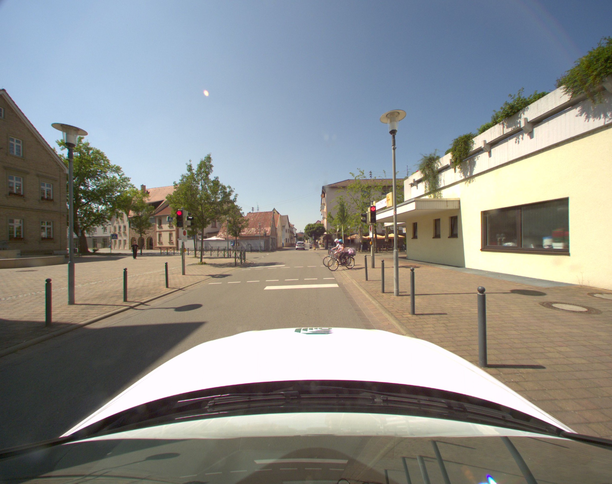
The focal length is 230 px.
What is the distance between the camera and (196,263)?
1701 centimetres

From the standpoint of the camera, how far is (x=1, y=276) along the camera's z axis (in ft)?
34.2

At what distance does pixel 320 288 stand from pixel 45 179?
34.4 m

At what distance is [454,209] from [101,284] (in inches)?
594

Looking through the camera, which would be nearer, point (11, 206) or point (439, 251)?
point (439, 251)

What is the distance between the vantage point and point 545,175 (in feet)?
22.1

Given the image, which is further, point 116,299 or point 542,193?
point 542,193

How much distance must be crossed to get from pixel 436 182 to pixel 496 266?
5248 millimetres

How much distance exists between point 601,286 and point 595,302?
168 centimetres

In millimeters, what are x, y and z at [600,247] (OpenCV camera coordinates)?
(7027, 153, 5547)

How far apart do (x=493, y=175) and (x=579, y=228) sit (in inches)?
130

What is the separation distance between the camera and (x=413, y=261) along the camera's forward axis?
509 inches

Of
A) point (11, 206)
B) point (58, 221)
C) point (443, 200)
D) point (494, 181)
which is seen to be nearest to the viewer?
point (494, 181)

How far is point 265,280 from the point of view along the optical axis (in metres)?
9.01

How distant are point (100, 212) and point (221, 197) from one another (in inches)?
1116

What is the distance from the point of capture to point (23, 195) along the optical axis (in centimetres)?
2247

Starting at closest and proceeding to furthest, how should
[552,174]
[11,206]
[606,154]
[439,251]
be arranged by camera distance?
1. [606,154]
2. [552,174]
3. [439,251]
4. [11,206]

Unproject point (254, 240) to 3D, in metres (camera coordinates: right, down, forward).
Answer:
(-9.42, -0.01, 38.90)

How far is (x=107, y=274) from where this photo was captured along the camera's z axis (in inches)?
455

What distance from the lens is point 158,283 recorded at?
8.70 m

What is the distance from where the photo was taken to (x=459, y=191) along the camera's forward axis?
10.4m

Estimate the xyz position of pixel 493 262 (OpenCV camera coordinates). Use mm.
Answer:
(6904, 820, 8625)

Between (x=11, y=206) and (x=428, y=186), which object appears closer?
(x=428, y=186)
